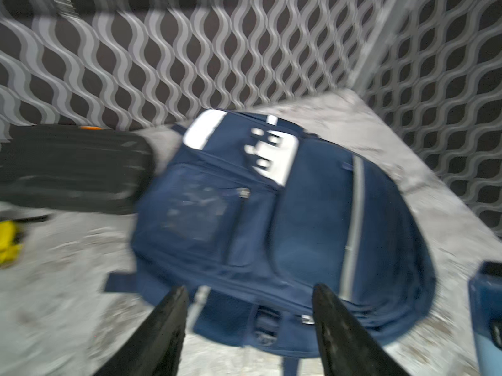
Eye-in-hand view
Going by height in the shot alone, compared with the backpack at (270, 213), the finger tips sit lower.
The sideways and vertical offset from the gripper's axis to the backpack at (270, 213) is 2cm to the right and 9cm down.
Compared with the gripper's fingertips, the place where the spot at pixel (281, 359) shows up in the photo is lower.
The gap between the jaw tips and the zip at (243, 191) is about 23cm.
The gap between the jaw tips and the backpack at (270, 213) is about 21cm.
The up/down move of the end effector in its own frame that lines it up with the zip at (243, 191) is 7cm down.
